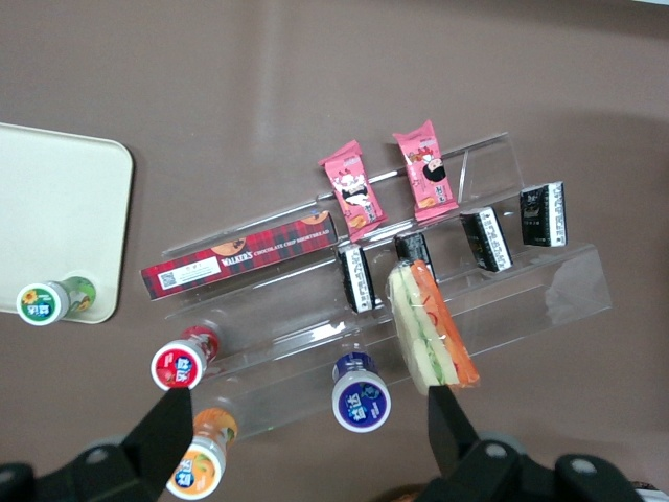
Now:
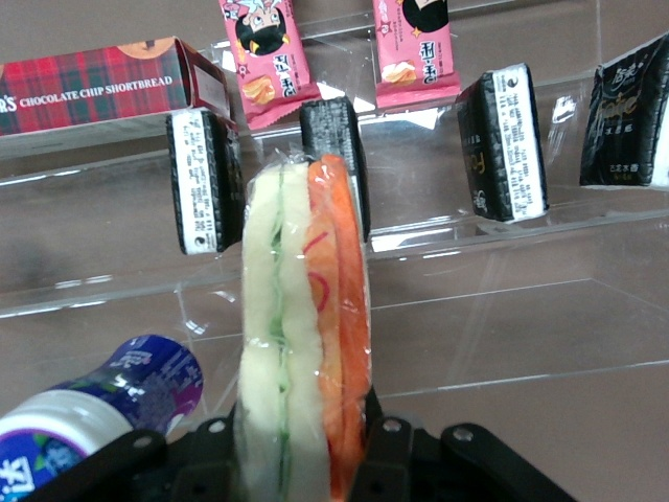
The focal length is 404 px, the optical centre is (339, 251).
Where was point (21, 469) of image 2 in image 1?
[355, 397]
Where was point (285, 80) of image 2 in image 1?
[370, 215]
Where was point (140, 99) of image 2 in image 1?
[314, 242]
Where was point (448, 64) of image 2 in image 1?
[450, 194]
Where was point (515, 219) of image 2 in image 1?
[500, 270]
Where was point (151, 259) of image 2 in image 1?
[290, 321]
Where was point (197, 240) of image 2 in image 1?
[362, 305]
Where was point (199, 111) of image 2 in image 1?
[357, 248]
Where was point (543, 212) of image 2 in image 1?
[511, 265]
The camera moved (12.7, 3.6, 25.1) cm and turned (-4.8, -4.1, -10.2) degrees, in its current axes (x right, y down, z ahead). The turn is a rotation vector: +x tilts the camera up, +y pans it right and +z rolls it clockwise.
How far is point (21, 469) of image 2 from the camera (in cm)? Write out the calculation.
In image 1: (355, 397)
Lens distortion: small
With the camera's turn undone = (355, 397) rotated by (4.8, 4.1, 10.2) degrees = (361, 363)
Disparity in x = 361 - 21 = 340 px
Pixels from centre = 361 - 339 = 22 px
Depth = (focal length · move right - pixels from centre · move ahead) / disparity = (404 · 12.7 - 22 · 25.1) / 340 = (5130.8 - 552.2) / 340 = 4578.6 / 340 = 13.5 cm
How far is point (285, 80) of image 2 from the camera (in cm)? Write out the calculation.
In image 1: (370, 215)
Lens distortion: small
With the camera's turn undone = (370, 215) rotated by (4.8, 4.1, 10.2) degrees = (409, 189)
Disparity in x = 409 - 285 = 124 px
Pixels from centre = 409 - 339 = 70 px
Depth = (focal length · move right - pixels from centre · move ahead) / disparity = (404 · 12.7 - 70 · 25.1) / 124 = (5130.8 - 1757) / 124 = 3373.8 / 124 = 27.2 cm
